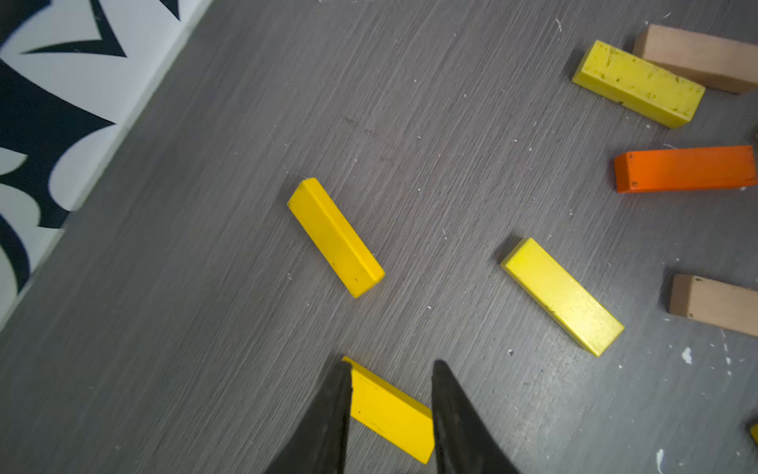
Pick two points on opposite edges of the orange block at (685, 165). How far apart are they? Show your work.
True size ≈ 3.0 cm
Opposite edges: (685, 149), (687, 190)
Apparent size = sqrt((687 - 685)^2 + (190 - 149)^2) = 41 px
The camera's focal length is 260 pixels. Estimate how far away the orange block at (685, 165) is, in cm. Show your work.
Distance = focal length * true size / apparent size = 260 * 3.0 / 41 = 19.0 cm
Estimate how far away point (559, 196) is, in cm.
21.9
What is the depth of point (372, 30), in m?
0.253
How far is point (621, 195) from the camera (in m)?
0.215
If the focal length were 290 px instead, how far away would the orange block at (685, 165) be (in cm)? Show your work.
Distance = focal length * true size / apparent size = 290 * 3.0 / 41 = 21.2 cm
